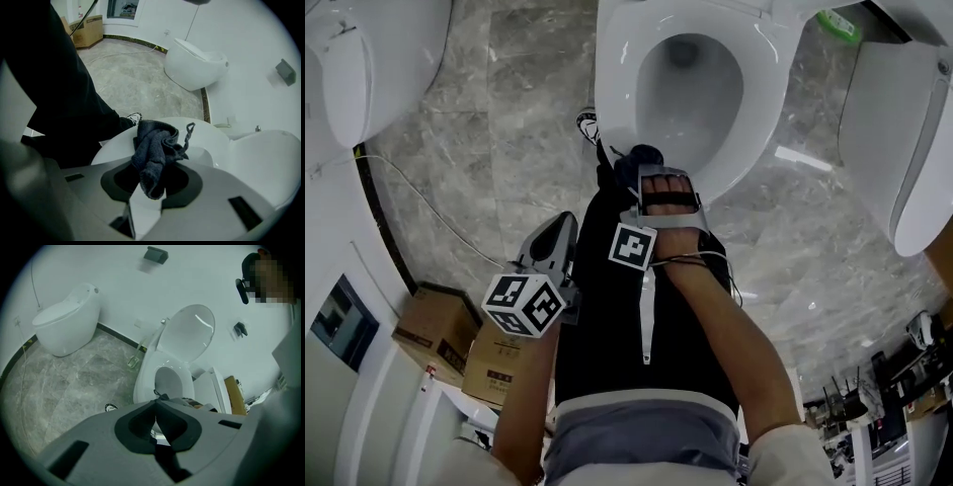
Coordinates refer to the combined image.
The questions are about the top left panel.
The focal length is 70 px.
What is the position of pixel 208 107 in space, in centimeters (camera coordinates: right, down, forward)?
(76.1, -17.6, 79.1)

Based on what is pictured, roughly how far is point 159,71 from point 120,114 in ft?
2.49

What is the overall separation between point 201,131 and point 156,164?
192 millimetres

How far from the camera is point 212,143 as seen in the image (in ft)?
0.64

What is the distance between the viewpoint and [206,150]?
0.661 ft

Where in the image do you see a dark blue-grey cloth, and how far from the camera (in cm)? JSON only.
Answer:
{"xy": [155, 151], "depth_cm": 8.0}

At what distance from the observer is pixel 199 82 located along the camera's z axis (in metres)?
0.66

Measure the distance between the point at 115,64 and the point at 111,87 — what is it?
38.3 centimetres

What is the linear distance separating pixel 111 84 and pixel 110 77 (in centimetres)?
10.5

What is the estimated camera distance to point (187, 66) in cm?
57.0

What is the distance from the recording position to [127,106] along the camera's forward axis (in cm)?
57.7

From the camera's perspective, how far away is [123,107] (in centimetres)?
56.4

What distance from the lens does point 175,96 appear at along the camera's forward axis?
30.23 inches

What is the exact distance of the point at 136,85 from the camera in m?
0.66

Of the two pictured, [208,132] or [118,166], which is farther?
[208,132]

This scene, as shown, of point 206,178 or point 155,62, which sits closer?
point 206,178

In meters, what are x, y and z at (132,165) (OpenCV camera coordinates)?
(-0.023, 0.050, 0.073)

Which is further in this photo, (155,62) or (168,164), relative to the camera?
(155,62)
